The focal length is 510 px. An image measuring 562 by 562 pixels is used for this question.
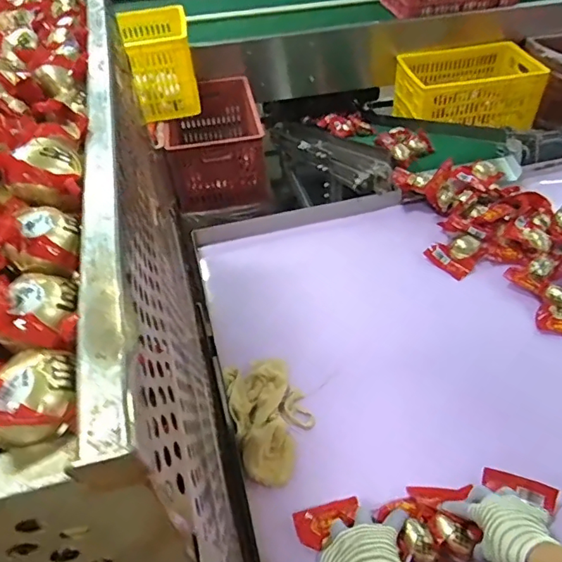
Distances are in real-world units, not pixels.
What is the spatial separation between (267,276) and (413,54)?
4.822ft

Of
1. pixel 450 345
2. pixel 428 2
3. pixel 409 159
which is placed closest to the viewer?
pixel 450 345

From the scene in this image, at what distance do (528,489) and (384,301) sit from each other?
1.496ft

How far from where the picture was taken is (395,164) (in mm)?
1236

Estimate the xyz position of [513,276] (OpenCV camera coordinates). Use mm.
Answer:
(471, -10, 1026)

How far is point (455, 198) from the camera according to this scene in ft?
3.927

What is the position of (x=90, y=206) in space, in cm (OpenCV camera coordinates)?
(-10.7, -4.2, 28.6)

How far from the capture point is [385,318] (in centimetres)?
106.6

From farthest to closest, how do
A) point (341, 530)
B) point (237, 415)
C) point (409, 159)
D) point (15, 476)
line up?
point (409, 159) → point (237, 415) → point (341, 530) → point (15, 476)

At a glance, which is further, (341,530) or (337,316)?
(337,316)

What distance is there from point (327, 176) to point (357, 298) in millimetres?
673

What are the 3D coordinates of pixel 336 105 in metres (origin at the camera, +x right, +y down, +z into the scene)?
(0.261, -0.829, 2.392)

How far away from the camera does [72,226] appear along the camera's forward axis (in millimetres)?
278

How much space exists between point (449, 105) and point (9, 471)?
2.167 m

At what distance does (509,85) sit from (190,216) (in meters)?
1.324

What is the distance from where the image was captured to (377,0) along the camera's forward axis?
2.370 metres

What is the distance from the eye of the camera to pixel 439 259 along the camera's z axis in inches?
42.74

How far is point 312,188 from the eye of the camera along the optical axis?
7.246 ft

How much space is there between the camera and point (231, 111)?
2.041 meters

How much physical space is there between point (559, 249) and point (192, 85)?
1.227 metres

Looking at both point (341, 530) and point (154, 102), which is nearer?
point (341, 530)

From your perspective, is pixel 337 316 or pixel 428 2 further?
pixel 428 2

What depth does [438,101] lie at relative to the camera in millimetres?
2023
